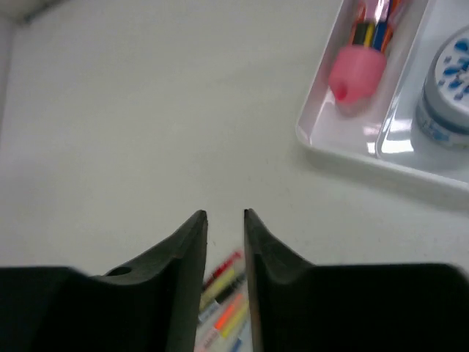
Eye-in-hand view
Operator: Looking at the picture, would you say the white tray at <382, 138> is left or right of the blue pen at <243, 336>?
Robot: right
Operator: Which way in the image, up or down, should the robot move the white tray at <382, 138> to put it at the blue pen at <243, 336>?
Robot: down
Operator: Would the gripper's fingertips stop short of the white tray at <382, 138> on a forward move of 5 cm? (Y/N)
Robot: Y
